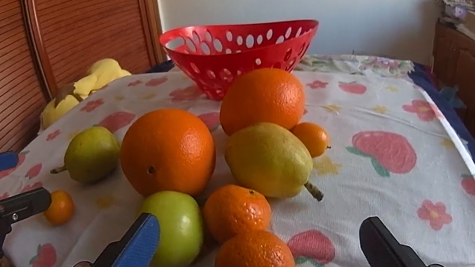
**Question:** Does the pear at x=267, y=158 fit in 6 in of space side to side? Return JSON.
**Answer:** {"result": true}

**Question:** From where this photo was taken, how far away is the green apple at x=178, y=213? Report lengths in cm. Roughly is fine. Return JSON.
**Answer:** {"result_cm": 15}

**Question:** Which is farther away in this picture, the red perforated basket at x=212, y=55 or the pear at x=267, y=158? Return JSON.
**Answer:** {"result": "red perforated basket"}

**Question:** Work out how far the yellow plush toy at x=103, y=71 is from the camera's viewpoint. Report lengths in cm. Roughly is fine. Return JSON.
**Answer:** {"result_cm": 70}

